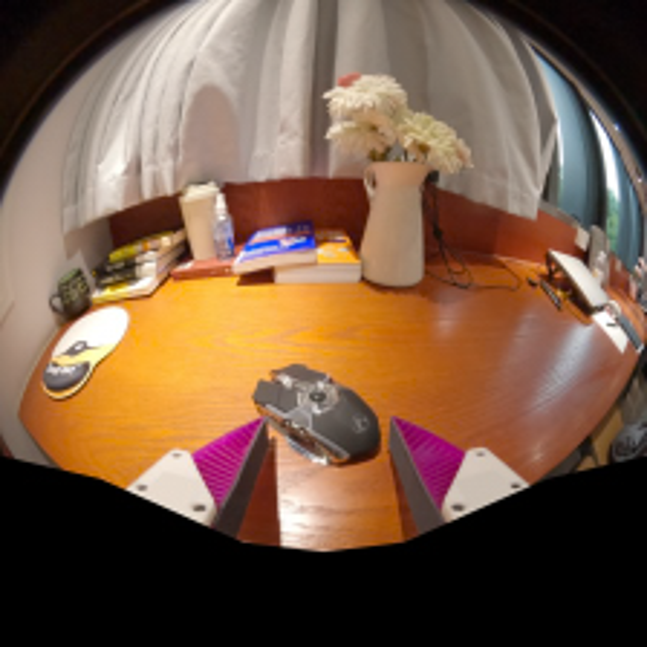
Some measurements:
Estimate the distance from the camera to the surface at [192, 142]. about 33.4cm
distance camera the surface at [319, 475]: about 17.5cm
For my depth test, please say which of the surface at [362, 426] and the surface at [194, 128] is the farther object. the surface at [194, 128]
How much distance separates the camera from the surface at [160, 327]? about 33.4cm
